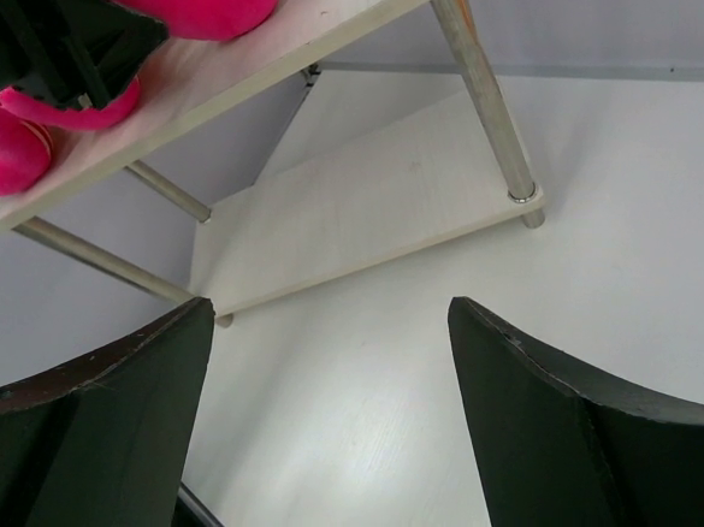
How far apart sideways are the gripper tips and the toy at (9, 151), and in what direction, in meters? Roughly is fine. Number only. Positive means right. -0.28
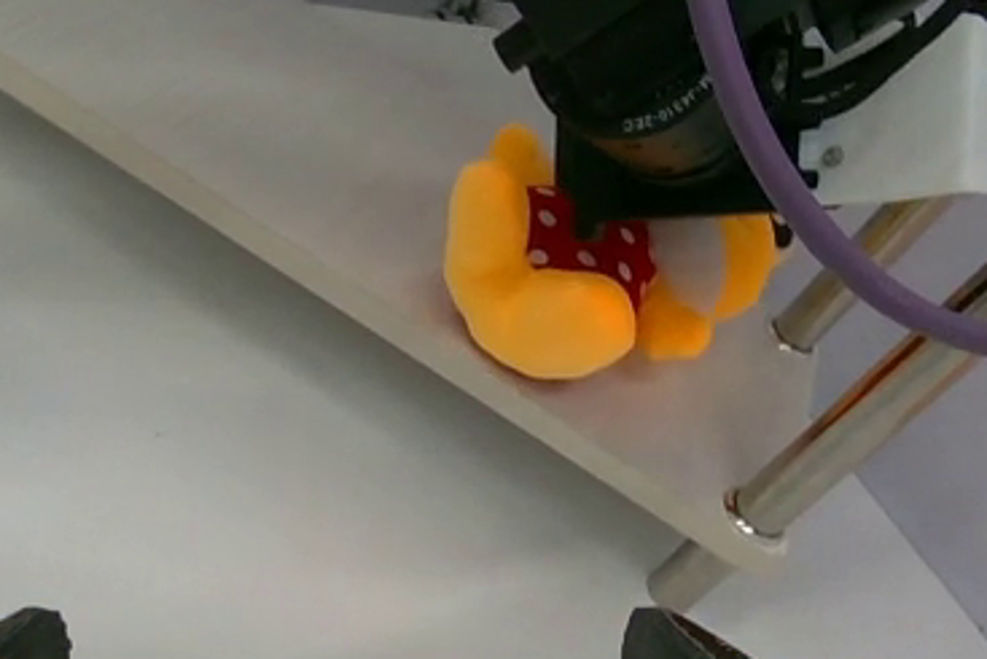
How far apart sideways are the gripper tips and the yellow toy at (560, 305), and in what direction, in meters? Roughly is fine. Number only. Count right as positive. +0.08
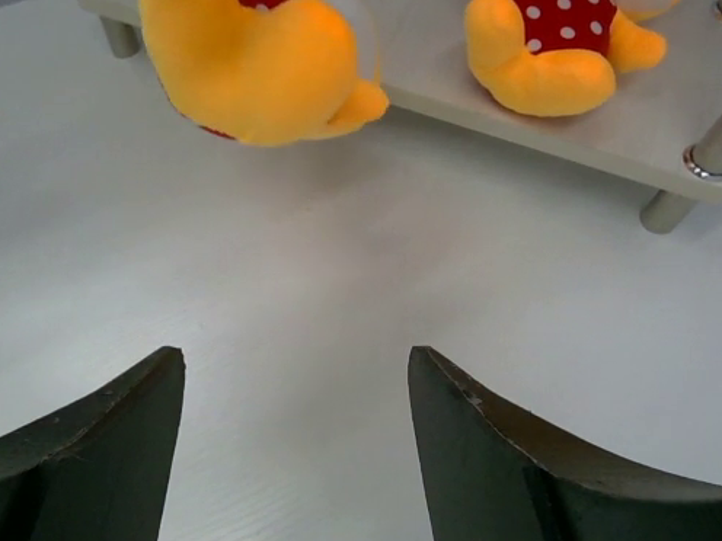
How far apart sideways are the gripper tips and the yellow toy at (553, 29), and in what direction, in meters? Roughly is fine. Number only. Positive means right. +0.15
